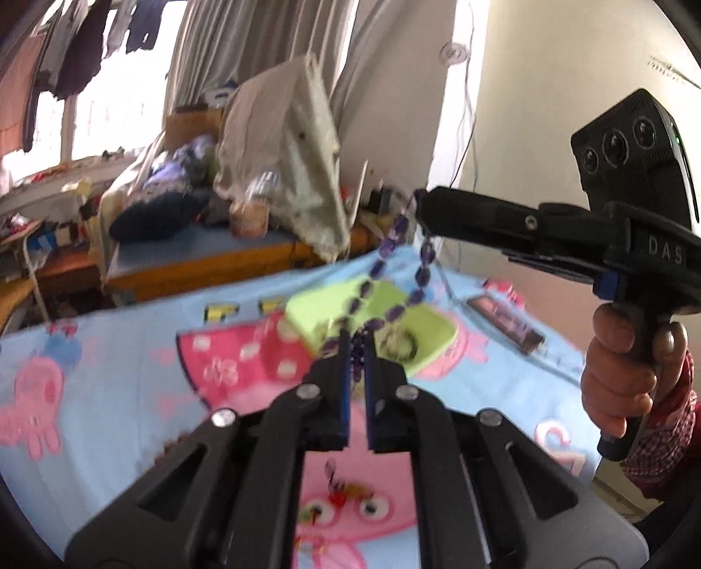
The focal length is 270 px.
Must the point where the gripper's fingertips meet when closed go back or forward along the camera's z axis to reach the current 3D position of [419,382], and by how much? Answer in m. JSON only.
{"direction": "forward", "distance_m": 0.169}

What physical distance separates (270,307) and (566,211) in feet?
1.287

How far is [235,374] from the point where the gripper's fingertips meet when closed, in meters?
0.204

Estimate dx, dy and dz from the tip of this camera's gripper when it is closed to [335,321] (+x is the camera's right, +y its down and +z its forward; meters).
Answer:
(-0.027, 0.028, 0.247)

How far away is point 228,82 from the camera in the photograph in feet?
3.810

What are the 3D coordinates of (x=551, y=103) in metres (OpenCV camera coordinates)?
(0.465, -0.410, 0.409)

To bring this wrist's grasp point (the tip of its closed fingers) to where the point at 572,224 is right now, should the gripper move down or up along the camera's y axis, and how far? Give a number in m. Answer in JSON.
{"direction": "up", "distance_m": 0.052}

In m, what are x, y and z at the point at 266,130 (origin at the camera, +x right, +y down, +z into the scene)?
(-0.204, -0.335, 0.528)

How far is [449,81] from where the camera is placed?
19.13 inches

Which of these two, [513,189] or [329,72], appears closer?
[513,189]

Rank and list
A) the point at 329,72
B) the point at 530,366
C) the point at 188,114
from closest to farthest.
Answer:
the point at 530,366
the point at 329,72
the point at 188,114

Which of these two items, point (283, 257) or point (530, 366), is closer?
point (530, 366)

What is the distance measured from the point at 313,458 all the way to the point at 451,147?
2.262 ft

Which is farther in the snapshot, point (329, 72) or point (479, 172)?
point (329, 72)

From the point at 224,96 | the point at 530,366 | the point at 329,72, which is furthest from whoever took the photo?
the point at 224,96

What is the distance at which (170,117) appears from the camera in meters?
0.940

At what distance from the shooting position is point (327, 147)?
46.5cm

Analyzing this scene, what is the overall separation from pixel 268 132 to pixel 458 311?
1.780 ft

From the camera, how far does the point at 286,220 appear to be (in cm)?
54.7

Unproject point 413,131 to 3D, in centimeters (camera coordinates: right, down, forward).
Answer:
(14.7, -36.5, 59.6)

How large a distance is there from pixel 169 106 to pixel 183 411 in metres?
1.683

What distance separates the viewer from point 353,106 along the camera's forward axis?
0.739m

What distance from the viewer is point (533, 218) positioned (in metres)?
0.078

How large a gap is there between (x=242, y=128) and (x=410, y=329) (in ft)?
2.224

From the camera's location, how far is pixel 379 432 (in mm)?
68

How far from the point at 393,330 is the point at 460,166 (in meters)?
0.515

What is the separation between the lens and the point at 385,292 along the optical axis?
406 mm
